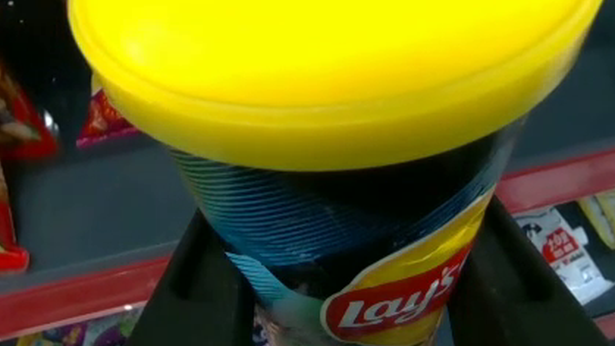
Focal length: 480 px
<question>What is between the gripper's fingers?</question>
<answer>A Lay's container with a yellow lid</answer>
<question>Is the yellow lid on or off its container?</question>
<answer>On</answer>
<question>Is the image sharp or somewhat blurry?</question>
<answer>Somewhat blurry</answer>
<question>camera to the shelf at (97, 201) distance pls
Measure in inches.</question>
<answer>Maybe 17.0 inches.</answer>
